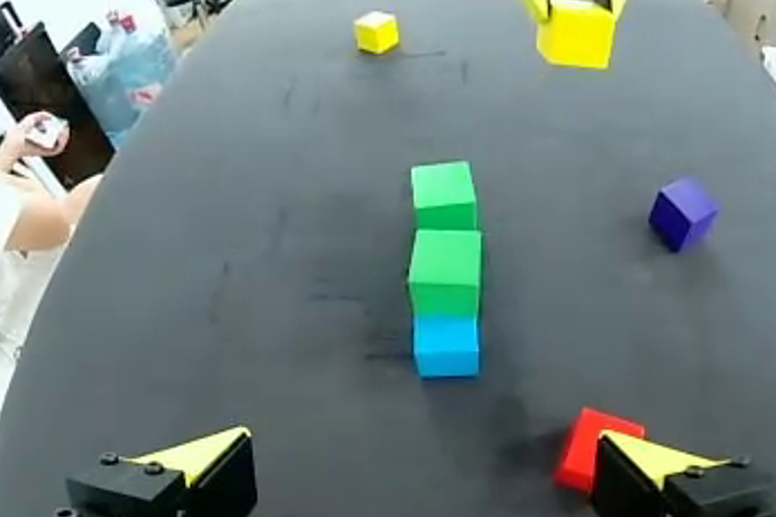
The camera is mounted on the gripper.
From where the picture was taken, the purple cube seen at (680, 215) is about 24.9 cm away.
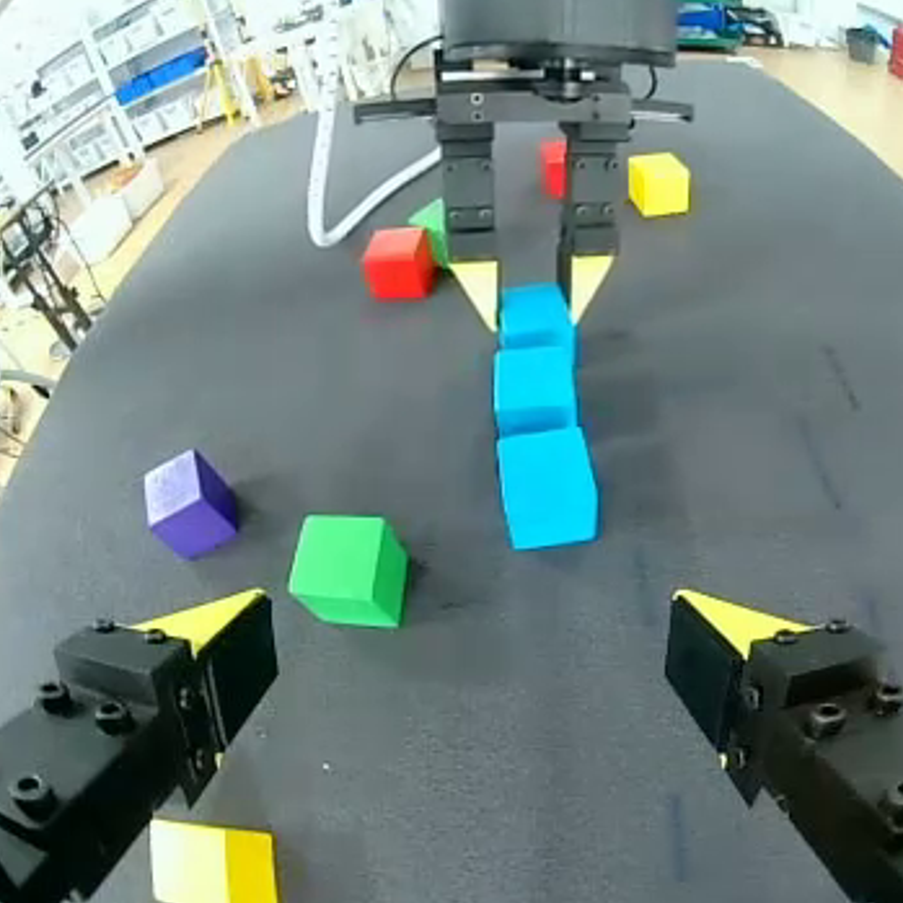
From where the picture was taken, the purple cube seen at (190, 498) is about 19.1 cm away.
